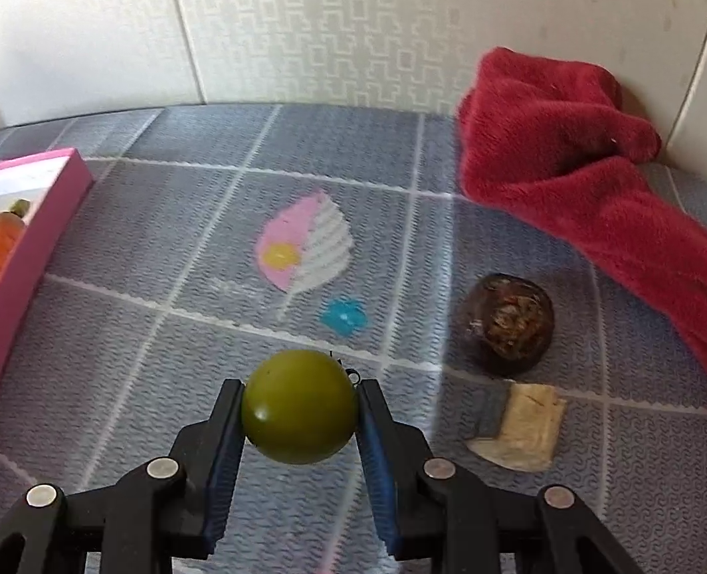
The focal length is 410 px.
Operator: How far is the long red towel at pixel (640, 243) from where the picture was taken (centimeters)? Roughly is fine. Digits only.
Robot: 16
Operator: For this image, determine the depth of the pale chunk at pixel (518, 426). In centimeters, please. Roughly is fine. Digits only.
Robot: 12
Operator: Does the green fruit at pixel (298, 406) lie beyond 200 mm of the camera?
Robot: No
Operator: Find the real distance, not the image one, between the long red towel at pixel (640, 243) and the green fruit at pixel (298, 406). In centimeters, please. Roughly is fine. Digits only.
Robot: 17
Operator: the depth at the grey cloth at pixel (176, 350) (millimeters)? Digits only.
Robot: 168
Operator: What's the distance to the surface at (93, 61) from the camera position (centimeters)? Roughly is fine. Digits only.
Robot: 26
